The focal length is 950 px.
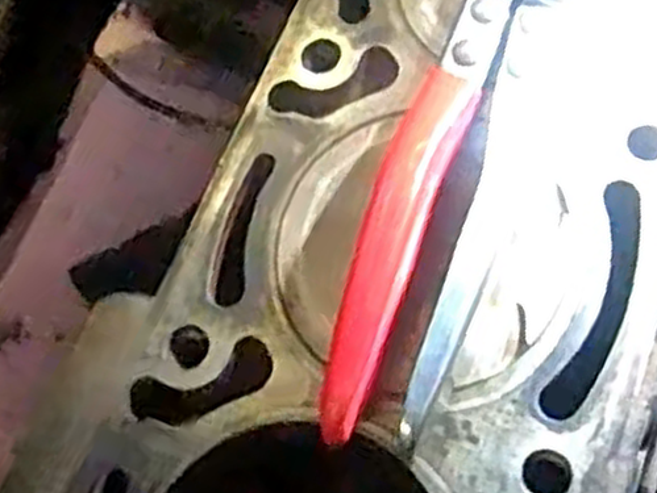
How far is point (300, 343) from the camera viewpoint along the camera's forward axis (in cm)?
25.9

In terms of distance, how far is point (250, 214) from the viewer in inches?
10.80

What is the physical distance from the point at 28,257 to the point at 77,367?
28.94 inches

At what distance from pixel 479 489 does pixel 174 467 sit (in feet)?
0.259

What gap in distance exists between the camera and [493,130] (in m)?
0.259

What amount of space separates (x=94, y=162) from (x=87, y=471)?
0.738m

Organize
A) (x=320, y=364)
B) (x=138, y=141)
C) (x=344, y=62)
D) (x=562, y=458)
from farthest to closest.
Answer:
(x=138, y=141) > (x=344, y=62) > (x=320, y=364) > (x=562, y=458)

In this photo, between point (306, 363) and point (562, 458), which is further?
point (306, 363)

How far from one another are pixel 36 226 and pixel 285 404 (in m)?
0.764

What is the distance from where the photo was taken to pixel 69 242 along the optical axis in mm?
976

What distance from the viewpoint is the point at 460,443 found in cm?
24.0

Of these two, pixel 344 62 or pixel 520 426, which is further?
pixel 344 62

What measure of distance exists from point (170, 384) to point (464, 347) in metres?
0.079

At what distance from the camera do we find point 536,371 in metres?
0.242

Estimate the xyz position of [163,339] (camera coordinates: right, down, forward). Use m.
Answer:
(-0.044, 0.025, 0.267)

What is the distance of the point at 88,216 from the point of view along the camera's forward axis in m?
0.978

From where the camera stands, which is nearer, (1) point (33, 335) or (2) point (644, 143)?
(2) point (644, 143)

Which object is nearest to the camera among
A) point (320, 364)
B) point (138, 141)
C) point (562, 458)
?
point (562, 458)

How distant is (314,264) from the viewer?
0.265 metres

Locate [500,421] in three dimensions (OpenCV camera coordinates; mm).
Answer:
(43, 44, 239)

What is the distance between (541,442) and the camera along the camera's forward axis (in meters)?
0.235

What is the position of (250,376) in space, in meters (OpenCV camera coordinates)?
(-0.020, 0.034, 0.260)

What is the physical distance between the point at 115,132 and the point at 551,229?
76.8 centimetres
